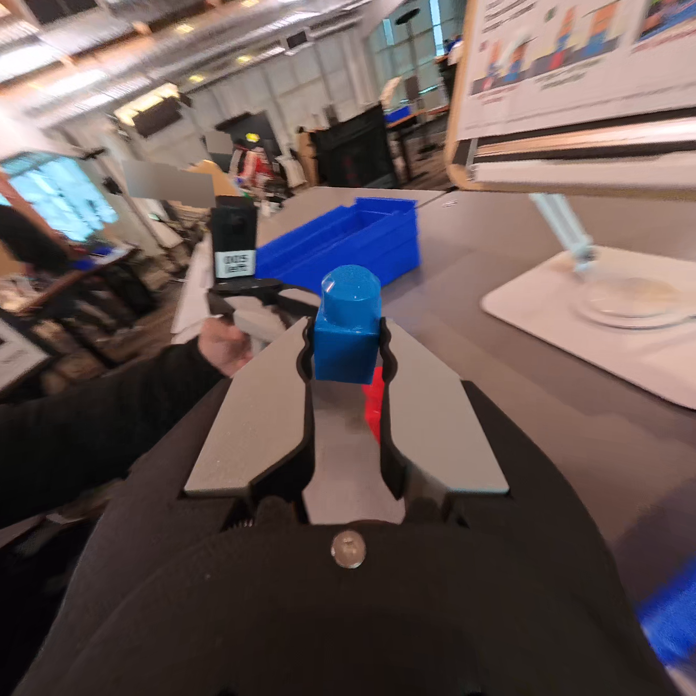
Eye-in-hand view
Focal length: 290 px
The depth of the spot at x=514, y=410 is 24 cm.
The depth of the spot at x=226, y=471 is 7 cm.
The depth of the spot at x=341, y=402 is 32 cm.
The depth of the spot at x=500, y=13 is 23 cm.
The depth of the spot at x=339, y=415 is 30 cm.
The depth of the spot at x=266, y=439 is 7 cm.
